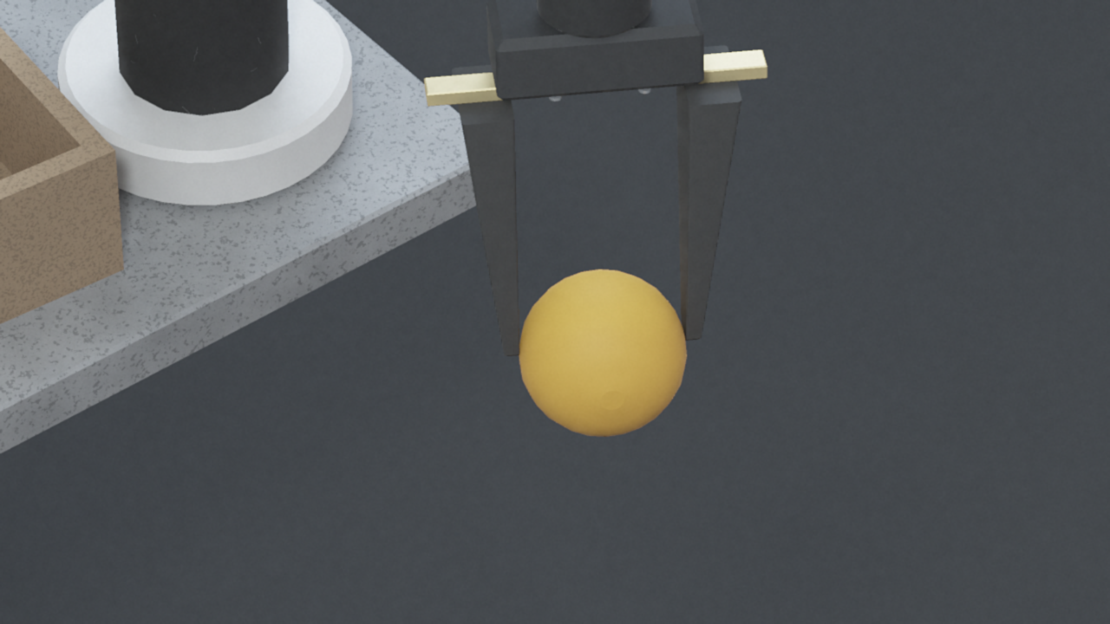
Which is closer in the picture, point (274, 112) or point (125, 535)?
point (274, 112)

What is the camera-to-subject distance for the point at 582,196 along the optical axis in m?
3.109

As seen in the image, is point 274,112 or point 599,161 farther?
point 599,161

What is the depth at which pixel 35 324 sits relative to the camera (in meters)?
2.068

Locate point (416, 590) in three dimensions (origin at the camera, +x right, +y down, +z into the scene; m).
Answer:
(-0.088, 0.178, 2.835)

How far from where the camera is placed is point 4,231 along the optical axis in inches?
80.05

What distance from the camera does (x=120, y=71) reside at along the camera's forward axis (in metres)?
2.143

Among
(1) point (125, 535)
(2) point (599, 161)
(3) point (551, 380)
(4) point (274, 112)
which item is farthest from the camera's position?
(2) point (599, 161)

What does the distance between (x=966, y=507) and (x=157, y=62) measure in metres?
0.943

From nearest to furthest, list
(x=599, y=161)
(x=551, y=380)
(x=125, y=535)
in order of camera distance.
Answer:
(x=551, y=380) → (x=125, y=535) → (x=599, y=161)

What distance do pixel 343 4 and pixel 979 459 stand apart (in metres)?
0.633

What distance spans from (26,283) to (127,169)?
0.293 feet

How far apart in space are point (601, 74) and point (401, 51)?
156.0cm

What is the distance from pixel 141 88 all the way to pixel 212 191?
61 mm

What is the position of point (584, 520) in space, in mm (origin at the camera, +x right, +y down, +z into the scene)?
(19, 135, 2882)

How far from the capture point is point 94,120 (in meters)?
2.121

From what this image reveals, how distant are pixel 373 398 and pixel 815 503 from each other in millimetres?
305

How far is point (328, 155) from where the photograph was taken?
214.7 cm

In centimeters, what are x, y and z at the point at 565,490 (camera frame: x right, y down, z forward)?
(0.7, 11.7, 290.1)

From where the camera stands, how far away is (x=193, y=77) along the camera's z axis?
210.8 centimetres

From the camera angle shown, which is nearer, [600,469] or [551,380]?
[551,380]

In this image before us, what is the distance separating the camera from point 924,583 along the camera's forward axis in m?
2.845

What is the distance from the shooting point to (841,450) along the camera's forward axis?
2931mm
